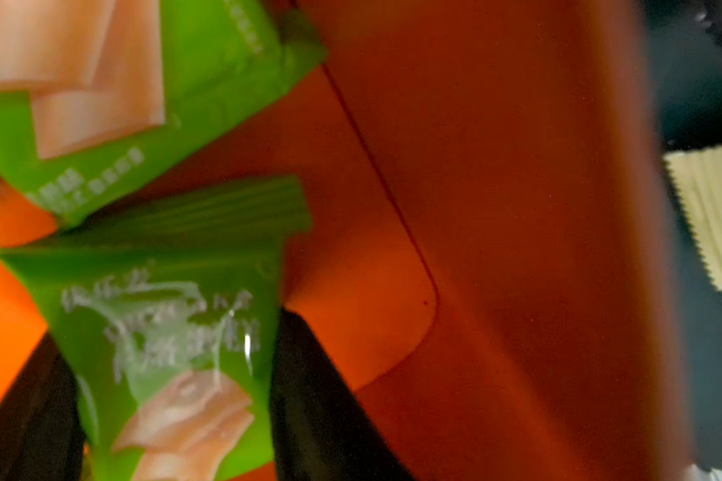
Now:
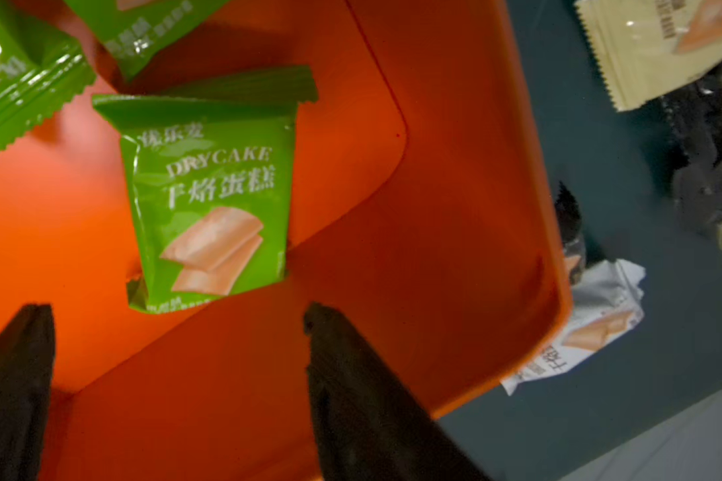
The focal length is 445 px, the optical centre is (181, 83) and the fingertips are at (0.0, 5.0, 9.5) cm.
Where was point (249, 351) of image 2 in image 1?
out of view
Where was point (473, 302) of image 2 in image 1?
out of view
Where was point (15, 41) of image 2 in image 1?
out of view
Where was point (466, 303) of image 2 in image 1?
out of view
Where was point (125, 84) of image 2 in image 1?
[50, 241]
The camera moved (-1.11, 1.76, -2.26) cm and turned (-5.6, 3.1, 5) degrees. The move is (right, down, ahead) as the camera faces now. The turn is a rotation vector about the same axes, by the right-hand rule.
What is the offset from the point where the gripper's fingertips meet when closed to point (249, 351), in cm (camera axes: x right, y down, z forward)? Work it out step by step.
Same point in image 1: out of view, so can't triangulate
Estimated depth ≈ 13.2 cm
Right of the camera ≈ 2.0 cm
Down from the camera ≈ 7.4 cm
Offset = (right, down, depth) - fingertips = (2.0, 7.4, 13.2) - (0.0, 5.0, 9.5) = (2.0, 2.4, 3.7) cm
Between the fingers? no
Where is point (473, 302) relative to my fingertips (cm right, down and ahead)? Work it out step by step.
Same point in image 1: out of view, so can't triangulate
Estimated depth ≈ 9.9 cm
Right of the camera ≈ 6.5 cm
Down from the camera ≈ 4.6 cm
Offset = (right, down, depth) - fingertips = (6.5, 4.6, 9.9) - (0.0, 5.0, 9.5) = (6.5, -0.4, 0.4) cm
Between the fingers? no
